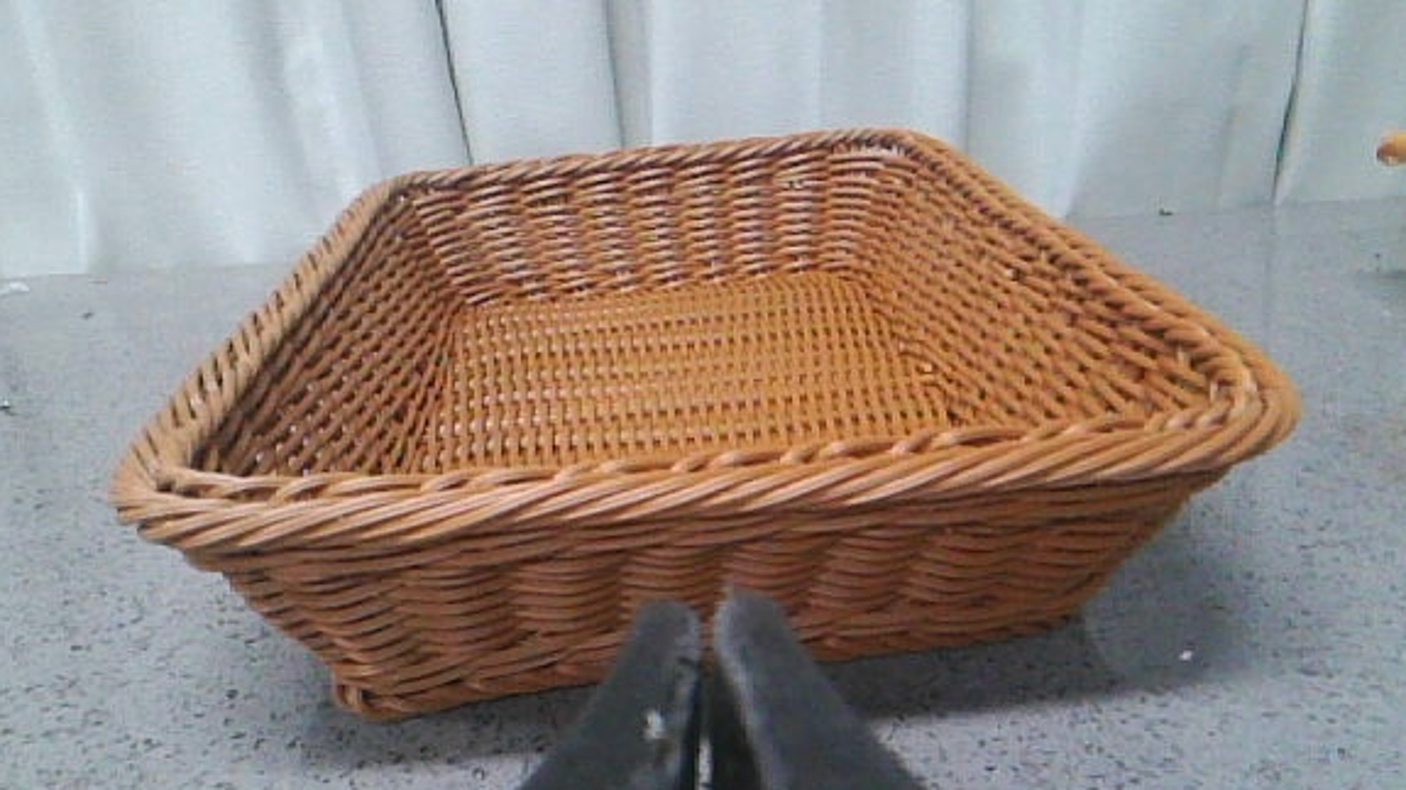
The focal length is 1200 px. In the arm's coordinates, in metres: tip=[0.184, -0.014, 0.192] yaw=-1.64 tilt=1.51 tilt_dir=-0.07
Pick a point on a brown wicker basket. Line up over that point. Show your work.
Brown wicker basket: pixel (810, 370)
Where the gripper would land: below the image
Offset right in the image: about 0.042 m
Offset up in the image: about 0.292 m
Image right, in the arm's axes = (cos(yaw), sin(yaw)) = (cos(-1.64), sin(-1.64)) = (-0.069, -0.998)
Image up, in the arm's axes = (-sin(yaw), cos(yaw)) = (0.998, -0.069)
Move = offset right * image right + offset up * image up = 0.042 * (-0.069, -0.998) + 0.292 * (0.998, -0.069) = (0.289, -0.062) m
Goal = tip + move = (0.184, -0.014) + (0.289, -0.062) = (0.473, -0.076) m
Distance to move = sqrt(0.289^2 + (-0.062)^2) = 0.296 m
Already lined up (within 0.02 m)? 0.296 >= 0.02, so no
